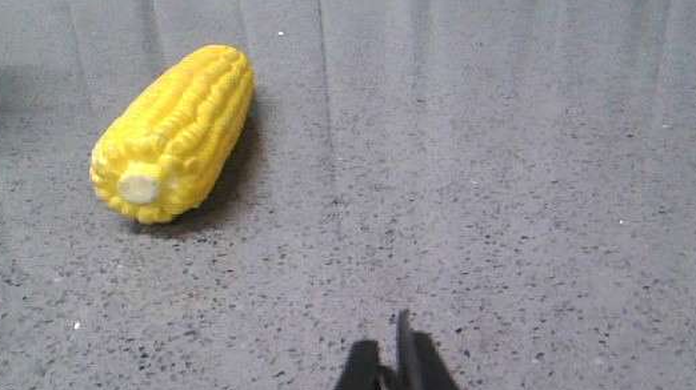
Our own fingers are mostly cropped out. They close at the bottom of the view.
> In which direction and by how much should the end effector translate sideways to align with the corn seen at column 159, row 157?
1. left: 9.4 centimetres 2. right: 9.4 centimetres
1.
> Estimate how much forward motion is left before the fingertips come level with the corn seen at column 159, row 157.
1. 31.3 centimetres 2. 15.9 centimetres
2.
